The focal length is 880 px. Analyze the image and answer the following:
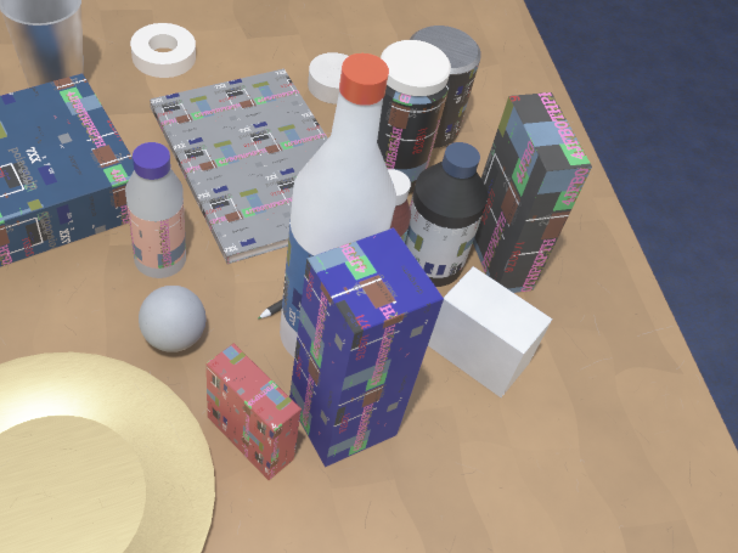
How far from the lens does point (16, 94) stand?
843 mm

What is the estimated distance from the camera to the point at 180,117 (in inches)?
36.10

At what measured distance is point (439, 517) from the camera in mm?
704

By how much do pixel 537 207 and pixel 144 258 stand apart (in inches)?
13.68

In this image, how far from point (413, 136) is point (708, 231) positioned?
1.518m

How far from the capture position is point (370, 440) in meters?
0.719

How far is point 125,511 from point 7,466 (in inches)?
3.95

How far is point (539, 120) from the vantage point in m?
0.745

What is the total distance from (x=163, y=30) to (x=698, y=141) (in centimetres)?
173.7

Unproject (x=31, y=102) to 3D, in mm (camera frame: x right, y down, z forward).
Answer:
(-325, -167, 838)

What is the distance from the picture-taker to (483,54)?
106.5cm

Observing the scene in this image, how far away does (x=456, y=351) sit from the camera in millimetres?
778

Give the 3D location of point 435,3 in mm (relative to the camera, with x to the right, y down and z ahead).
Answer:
(84, -343, 1114)

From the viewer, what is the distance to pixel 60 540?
0.647 m

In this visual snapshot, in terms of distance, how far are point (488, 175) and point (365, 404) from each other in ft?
0.906

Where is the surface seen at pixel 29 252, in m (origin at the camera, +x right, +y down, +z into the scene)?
(-0.310, -0.022, 0.795)

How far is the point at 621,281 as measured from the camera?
0.878 m
